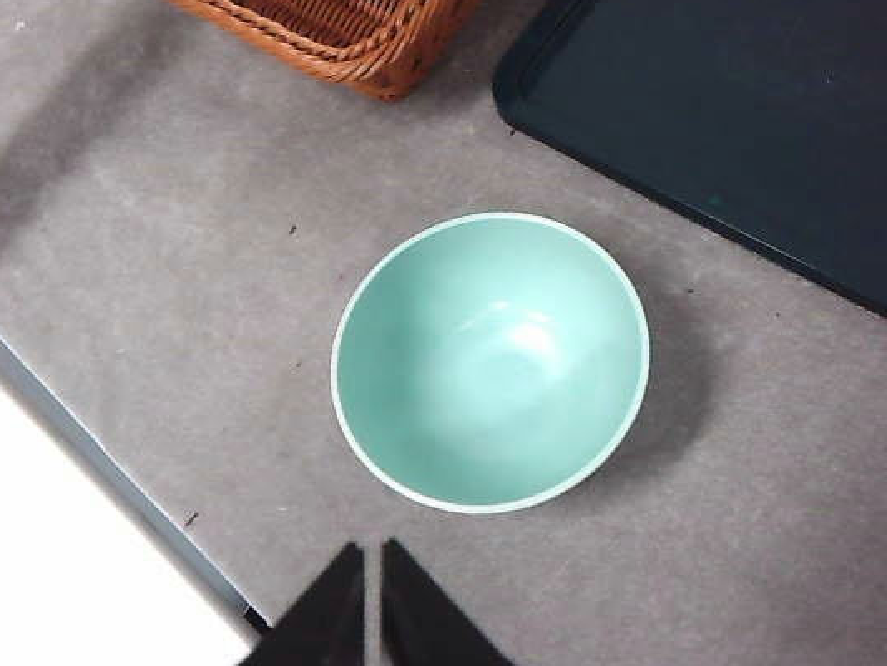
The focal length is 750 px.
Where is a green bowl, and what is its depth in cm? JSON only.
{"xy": [490, 364], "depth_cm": 33.8}
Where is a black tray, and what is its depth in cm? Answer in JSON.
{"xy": [733, 105], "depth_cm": 33.5}
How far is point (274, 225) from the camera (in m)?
0.41
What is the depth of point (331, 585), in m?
0.10
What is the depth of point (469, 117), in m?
0.39
